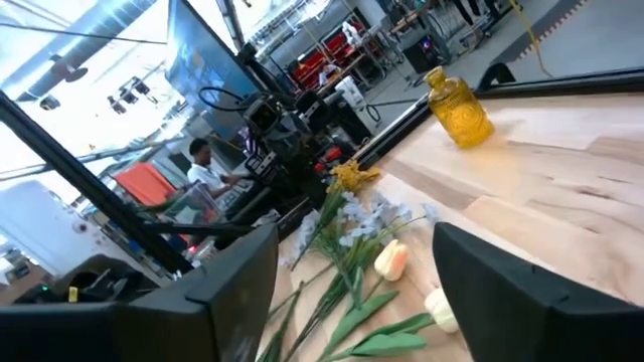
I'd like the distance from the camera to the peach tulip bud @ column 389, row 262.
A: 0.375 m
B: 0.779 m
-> A
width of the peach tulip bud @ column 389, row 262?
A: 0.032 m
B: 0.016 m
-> A
